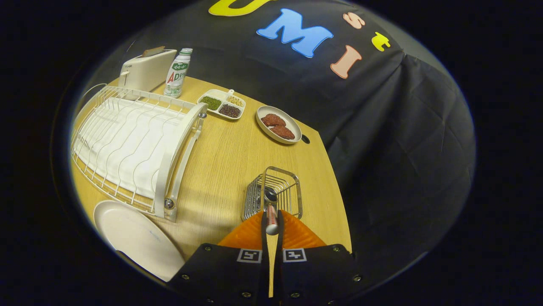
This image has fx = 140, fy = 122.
(1) What's the camera's distance to the bowl near x=279, y=125?
Solution: 0.500 m
(2) Depth estimate for the spot at x=191, y=183, please.
Solution: 0.214 m
(3) Quick one: depth of the spot at x=304, y=89?
Solution: 0.686 m
(4) Looking at this photo, would you say the spot at x=326, y=86 is nearer to the camera than the spot at x=244, y=174? Reply YES or NO.
Solution: NO
(5) Measure the white bottle near x=177, y=73 to the spot at x=304, y=89, straight line.
Solution: 0.658 m
(6) What is the depth value of the white bottle near x=177, y=73?
Solution: 0.225 m
(7) camera to the spot at x=173, y=97 distance pls
Solution: 0.286 m
